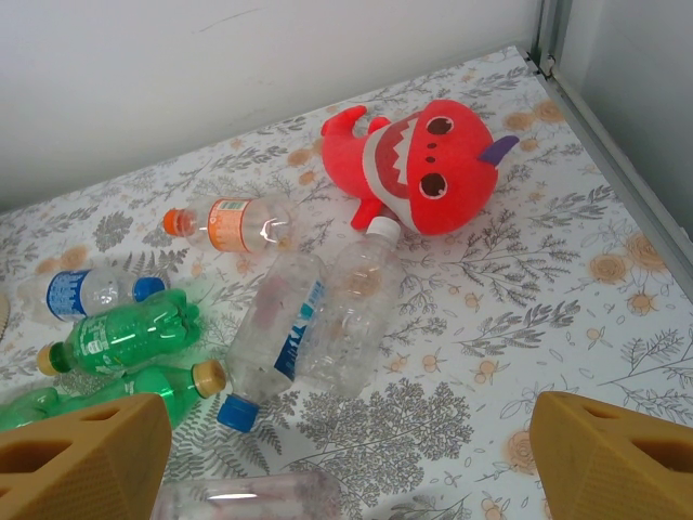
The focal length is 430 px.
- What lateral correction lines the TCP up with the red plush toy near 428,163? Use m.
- 0.069 metres right
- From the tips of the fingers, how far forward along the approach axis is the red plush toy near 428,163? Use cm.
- around 29.8 centimetres
